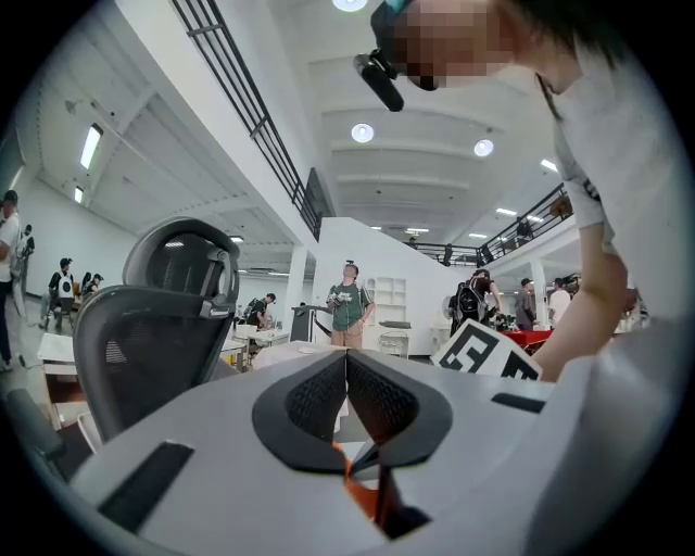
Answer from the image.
pixel (429, 245) depth beyond pixel (238, 192) (meters) = 3.5
pixel (378, 297) z distance from camera (meters) = 3.7
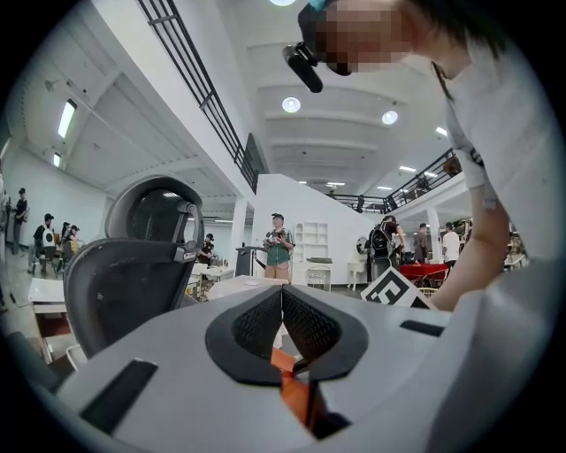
pixel (322, 108) depth beyond pixel (216, 173) (meters) = 1.0
pixel (323, 275) z distance from camera (meters) = 3.2
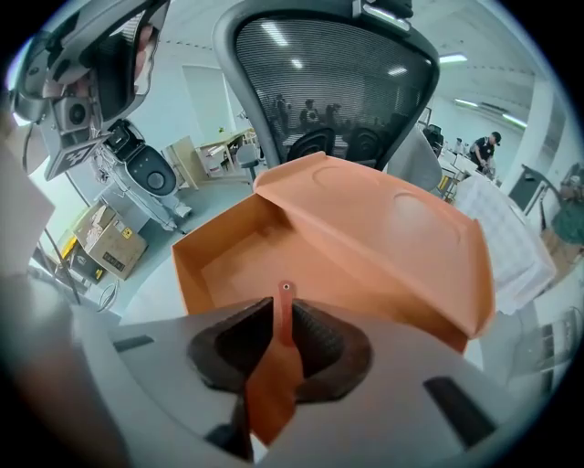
pixel (190, 145) depth beyond pixel (337, 118) (meters) = 1.8
pixel (307, 145) z distance from camera (meters) = 0.3
